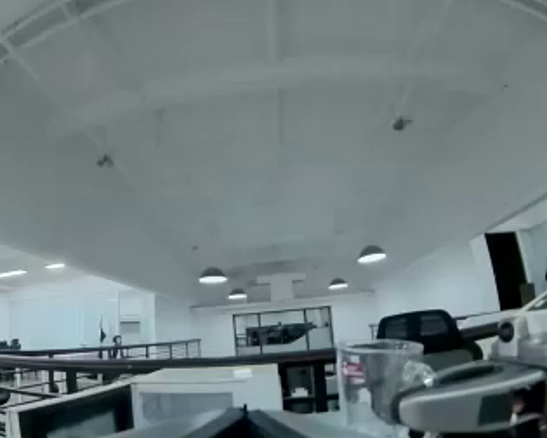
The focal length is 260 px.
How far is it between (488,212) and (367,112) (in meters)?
2.456

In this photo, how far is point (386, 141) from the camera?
3.887 meters

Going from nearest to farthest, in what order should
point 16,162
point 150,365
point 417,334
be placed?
1. point 417,334
2. point 150,365
3. point 16,162

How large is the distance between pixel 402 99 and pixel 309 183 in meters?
1.952

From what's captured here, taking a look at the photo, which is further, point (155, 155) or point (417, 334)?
point (155, 155)

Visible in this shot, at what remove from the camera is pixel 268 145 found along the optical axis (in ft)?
12.434

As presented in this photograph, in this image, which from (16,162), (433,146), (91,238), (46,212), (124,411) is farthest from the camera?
(433,146)

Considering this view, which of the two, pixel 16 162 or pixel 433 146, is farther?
pixel 433 146

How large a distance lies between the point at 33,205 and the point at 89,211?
36.93 inches

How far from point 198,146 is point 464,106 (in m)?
3.665

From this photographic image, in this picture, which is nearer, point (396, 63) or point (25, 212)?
point (25, 212)

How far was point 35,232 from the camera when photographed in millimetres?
2324

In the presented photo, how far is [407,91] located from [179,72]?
8.588 ft

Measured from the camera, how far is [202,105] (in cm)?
304.6

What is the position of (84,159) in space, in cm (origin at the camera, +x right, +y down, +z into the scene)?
(-251.6, -92.6, 309.6)

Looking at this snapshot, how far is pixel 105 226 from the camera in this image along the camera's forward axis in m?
3.584

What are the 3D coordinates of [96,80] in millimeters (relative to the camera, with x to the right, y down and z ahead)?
(-1712, -1480, 2256)

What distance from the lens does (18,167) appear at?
211.2 cm

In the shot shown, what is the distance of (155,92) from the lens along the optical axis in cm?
264.3

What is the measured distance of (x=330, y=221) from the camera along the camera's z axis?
5714mm

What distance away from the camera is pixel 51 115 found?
2336mm

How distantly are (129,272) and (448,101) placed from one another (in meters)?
5.621

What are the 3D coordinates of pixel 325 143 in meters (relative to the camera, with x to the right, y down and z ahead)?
(0.761, -1.117, 3.892)
